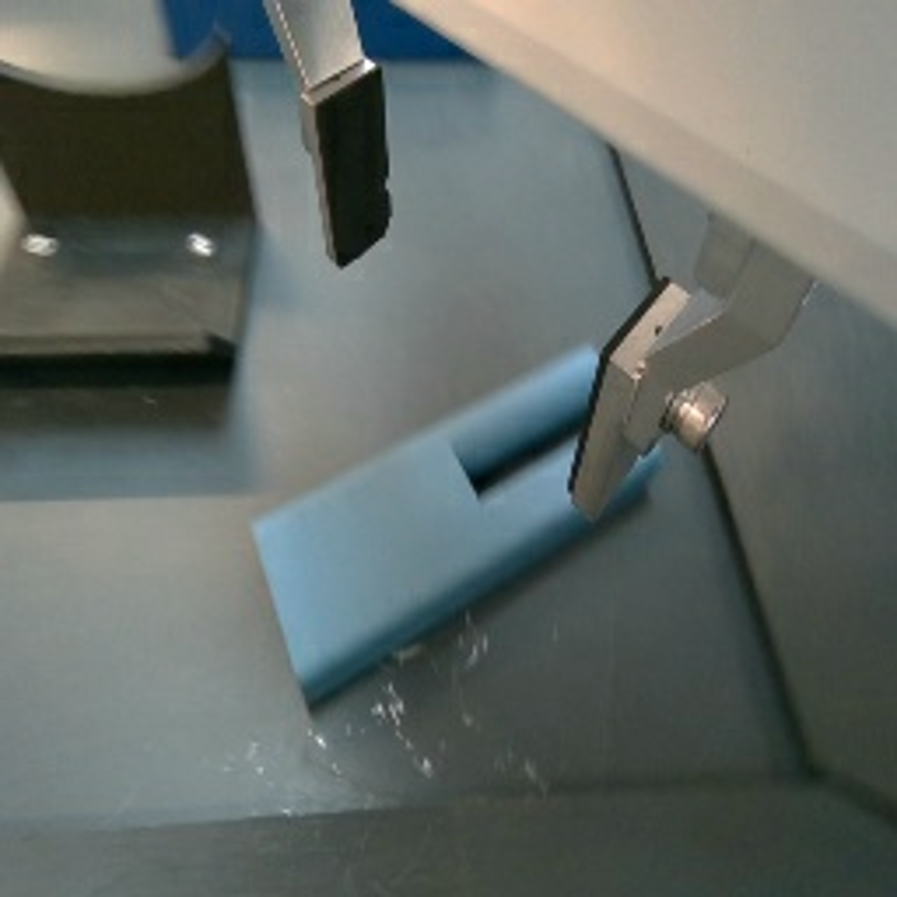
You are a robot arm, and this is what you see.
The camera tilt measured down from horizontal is 53°.
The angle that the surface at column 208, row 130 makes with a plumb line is 3°.
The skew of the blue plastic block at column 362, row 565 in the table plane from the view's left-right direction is 30°.
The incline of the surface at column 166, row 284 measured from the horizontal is 0°.
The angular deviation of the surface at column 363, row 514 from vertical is 89°.
